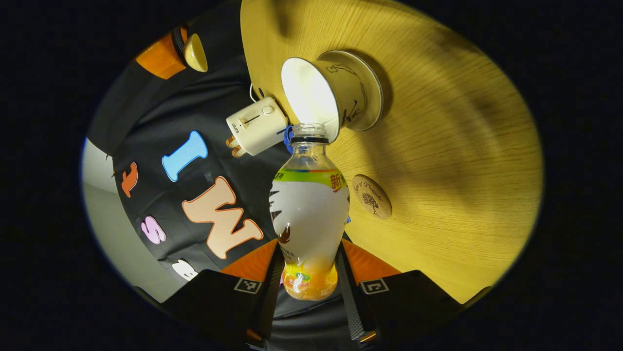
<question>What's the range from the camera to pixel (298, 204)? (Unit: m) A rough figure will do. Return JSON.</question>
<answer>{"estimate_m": 0.09}</answer>
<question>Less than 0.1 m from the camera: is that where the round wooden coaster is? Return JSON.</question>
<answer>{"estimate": false}</answer>
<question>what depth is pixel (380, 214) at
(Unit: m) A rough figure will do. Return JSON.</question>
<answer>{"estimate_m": 0.22}</answer>
